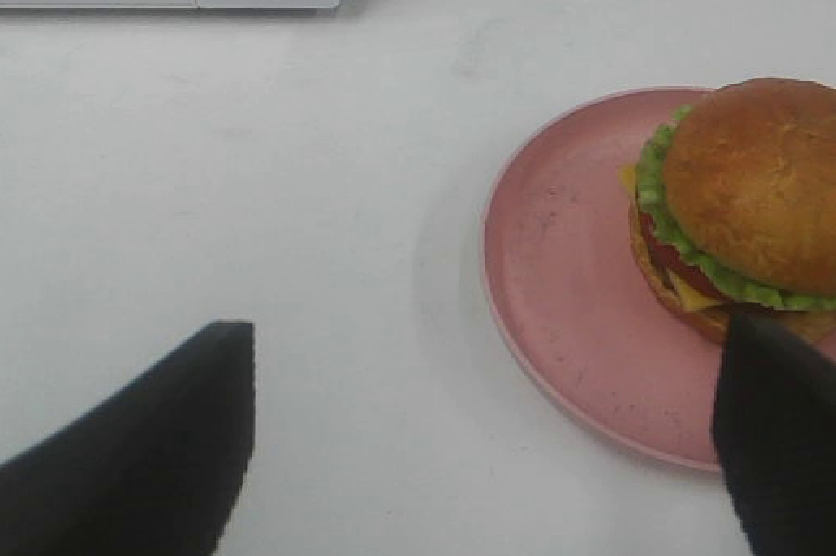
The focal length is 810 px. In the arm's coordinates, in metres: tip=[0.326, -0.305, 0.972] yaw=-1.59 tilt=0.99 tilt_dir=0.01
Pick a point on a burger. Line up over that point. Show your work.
Burger: at (778, 205)
Where the gripper would land: below the picture
Offset right in the picture ≈ 0.111 m
Offset up in the picture ≈ 0.122 m
Picture right, in the arm's axes = (cos(yaw), sin(yaw)) = (cos(-1.59), sin(-1.59)) = (-0.019, -1.000)
Picture up, in the arm's axes = (-sin(yaw), cos(yaw)) = (1.000, -0.019)
Move = offset right × picture right + offset up × picture up = 0.111 × (-0.019, -1.000) + 0.122 × (1.000, -0.019) = (0.120, -0.113) m
Target = tip + move = (0.326, -0.305) + (0.120, -0.113) = (0.446, -0.418) m
Length of the move = √(0.120² + (-0.113)²) = 0.165 m
Lined up before the move (within 0.02 m)? 0.165 ≥ 0.02, so no
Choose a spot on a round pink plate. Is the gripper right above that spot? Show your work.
Round pink plate: at (567, 279)
Where the gripper would land: below the picture
Offset right in the picture ≈ 0.038 m
Offset up in the picture ≈ 0.143 m
Picture right, in the arm's axes = (cos(yaw), sin(yaw)) = (cos(-1.59), sin(-1.59)) = (-0.019, -1.000)
Picture up, in the arm's axes = (-sin(yaw), cos(yaw)) = (1.000, -0.019)
Move = offset right × picture right + offset up × picture up = 0.038 × (-0.019, -1.000) + 0.143 × (1.000, -0.019) = (0.142, -0.041) m
Target = tip + move = (0.326, -0.305) + (0.142, -0.041) = (0.468, -0.346) m
Length of the move = √(0.142² + (-0.041)²) = 0.148 m
Lined up (within 0.02 m)? 0.148 ≥ 0.02, so no
